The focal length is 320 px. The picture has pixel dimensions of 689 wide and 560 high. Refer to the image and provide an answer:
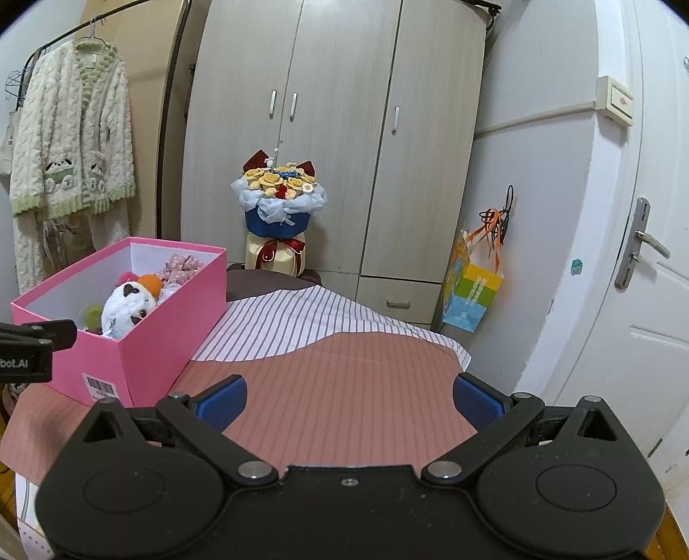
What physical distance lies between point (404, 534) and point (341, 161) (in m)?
1.13

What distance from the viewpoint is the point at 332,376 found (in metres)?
0.42

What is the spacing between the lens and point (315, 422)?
336 mm

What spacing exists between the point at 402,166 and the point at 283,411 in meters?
0.98

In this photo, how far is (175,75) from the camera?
92.3 cm

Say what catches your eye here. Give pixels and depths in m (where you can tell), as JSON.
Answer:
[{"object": "white door", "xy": [646, 267]}, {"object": "big wardrobe", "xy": [327, 142], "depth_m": 1.004}]

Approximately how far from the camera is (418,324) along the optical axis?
1361 millimetres

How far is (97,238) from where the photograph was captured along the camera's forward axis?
102.4 cm

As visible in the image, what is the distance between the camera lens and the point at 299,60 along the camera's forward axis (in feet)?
2.82

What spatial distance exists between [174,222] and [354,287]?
0.86 meters

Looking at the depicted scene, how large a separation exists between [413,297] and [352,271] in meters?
0.28

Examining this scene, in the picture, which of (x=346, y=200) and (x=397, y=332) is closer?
(x=397, y=332)

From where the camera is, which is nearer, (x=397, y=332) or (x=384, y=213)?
(x=397, y=332)

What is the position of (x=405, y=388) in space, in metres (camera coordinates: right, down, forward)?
(0.078, 0.112, 0.417)

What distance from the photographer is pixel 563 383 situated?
2.192 ft

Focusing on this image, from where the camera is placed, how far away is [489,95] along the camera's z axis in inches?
38.09

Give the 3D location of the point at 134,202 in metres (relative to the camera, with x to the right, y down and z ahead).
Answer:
(-0.914, -0.441, 1.105)

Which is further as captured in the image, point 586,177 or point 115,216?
point 115,216
